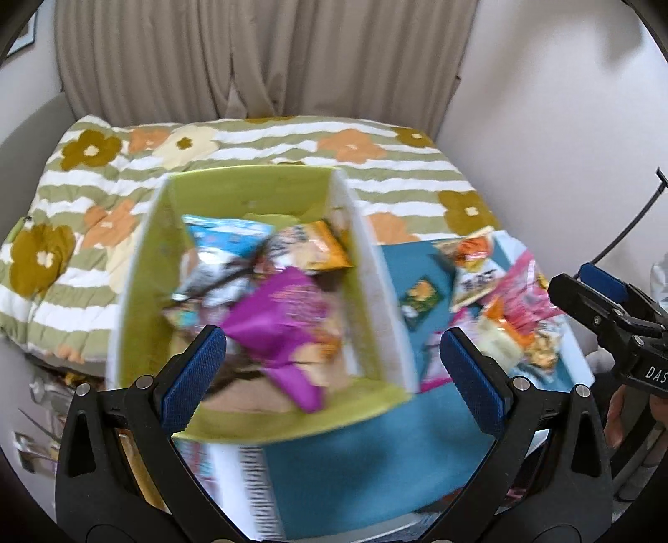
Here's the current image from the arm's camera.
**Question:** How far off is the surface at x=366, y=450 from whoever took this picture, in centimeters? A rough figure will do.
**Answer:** The depth is 24 cm.

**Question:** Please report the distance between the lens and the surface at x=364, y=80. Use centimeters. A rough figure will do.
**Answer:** About 112 cm from the camera.

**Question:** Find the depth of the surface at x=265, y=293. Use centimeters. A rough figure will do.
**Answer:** 23 cm.

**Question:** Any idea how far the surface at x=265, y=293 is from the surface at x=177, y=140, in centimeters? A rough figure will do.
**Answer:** About 94 cm.

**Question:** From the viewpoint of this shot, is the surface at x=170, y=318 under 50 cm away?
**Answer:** Yes.

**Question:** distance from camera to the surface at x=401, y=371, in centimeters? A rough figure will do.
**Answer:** I'd estimate 19 cm.

